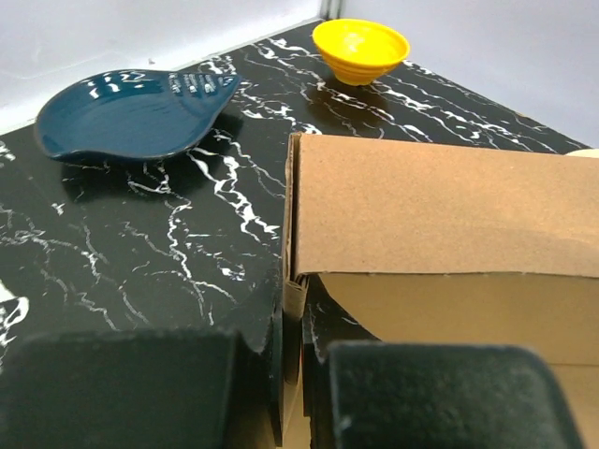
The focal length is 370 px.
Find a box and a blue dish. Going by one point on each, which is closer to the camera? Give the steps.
Box: pixel (469, 245), depth ≈ 9.3 cm
Blue dish: pixel (127, 114), depth ≈ 38.9 cm
Depths: 9.3 < 38.9
Closer to the camera: box
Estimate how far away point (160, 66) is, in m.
0.479
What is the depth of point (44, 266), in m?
0.281
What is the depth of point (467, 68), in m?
0.556
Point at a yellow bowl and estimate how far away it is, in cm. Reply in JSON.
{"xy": [360, 50], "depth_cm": 49.2}
